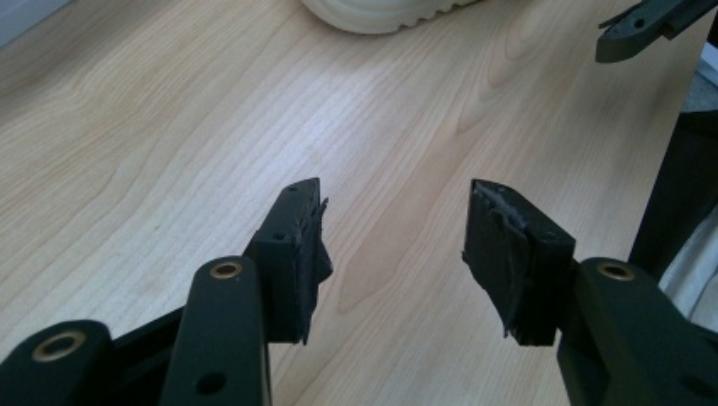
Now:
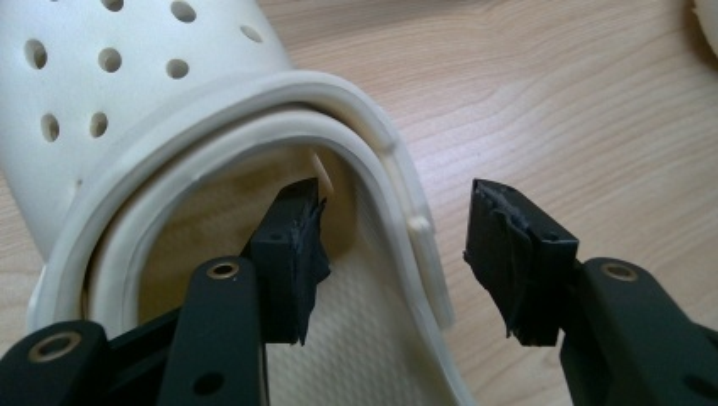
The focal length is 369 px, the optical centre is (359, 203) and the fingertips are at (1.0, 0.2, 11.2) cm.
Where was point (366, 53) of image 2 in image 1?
out of view
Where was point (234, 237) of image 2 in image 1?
out of view
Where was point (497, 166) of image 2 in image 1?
[141, 256]
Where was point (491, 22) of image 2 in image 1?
[86, 95]
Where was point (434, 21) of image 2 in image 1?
[10, 127]
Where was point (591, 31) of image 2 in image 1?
[206, 51]
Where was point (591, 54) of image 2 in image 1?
[215, 76]
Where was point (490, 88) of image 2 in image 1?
[107, 172]
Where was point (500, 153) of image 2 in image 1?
[141, 238]
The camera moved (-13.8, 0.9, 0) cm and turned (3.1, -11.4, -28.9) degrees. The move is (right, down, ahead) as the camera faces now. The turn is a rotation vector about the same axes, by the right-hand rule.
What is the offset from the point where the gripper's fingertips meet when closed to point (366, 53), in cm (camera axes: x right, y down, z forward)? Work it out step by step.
In image 1: out of view, so can't triangulate
Estimated depth ≈ 19.4 cm
Right of the camera = (x − centre x) × depth / focal length = (366 − 359) × 19.4 / 369 = 0.4 cm
Down from the camera = (y − centre y) × depth / focal length = (53 − 203) × 19.4 / 369 = -7.9 cm
Offset = (right, down, depth) − fingertips = (0.4, -7.9, 19.4) − (1.0, 0.2, 11.2) = (-0.6, -8.1, 8.2) cm
Between the fingers? no
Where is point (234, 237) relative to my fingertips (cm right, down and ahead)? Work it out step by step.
In image 1: out of view, so can't triangulate
Estimated depth ≈ 15.1 cm
Right of the camera = (x − centre x) × depth / focal length = (234 − 359) × 15.1 / 369 = -5.1 cm
Down from the camera = (y − centre y) × depth / focal length = (237 − 203) × 15.1 / 369 = 1.4 cm
Offset = (right, down, depth) − fingertips = (-5.1, 1.4, 15.1) − (1.0, 0.2, 11.2) = (-6.1, 1.2, 3.9) cm
Between the fingers? no
